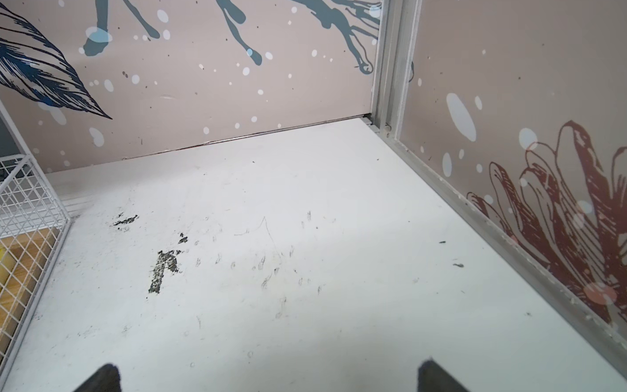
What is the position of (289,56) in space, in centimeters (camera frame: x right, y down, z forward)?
(-4.0, -19.3, 44.6)

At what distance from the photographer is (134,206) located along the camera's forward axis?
320 mm

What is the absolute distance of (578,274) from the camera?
28.9cm

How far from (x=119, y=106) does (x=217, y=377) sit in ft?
1.28

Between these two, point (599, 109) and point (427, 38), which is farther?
point (427, 38)

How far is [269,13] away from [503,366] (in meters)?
0.43

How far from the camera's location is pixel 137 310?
21.9cm

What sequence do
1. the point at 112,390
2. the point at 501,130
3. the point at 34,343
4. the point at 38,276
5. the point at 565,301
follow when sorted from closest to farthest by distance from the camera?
1. the point at 112,390
2. the point at 34,343
3. the point at 38,276
4. the point at 565,301
5. the point at 501,130

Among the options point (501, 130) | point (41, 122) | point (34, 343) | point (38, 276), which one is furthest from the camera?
point (41, 122)

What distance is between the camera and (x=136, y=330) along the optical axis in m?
0.21

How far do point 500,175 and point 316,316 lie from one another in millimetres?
249

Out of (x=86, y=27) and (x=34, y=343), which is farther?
(x=86, y=27)

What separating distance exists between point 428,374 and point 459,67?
364 mm

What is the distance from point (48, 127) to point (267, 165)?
13.05 inches

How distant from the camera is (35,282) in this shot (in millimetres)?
230

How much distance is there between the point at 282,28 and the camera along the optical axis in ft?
1.39

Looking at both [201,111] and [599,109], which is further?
[201,111]

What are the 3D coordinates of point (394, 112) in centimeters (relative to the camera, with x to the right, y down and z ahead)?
(12.3, -12.3, 50.0)

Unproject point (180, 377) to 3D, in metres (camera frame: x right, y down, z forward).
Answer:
(-0.089, 0.113, 0.184)

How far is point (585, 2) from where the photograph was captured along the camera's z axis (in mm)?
250

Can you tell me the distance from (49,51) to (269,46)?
0.29m

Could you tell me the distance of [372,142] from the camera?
425 mm

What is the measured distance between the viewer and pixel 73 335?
0.20 m
